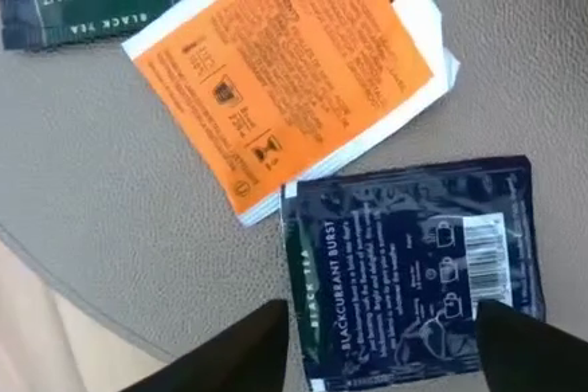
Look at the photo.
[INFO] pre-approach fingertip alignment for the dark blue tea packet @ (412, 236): Right by 0.3 inches and up by 0.6 inches
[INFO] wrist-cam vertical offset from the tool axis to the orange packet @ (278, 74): Up by 2.3 inches
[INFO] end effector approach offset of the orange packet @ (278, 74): 1.5 inches
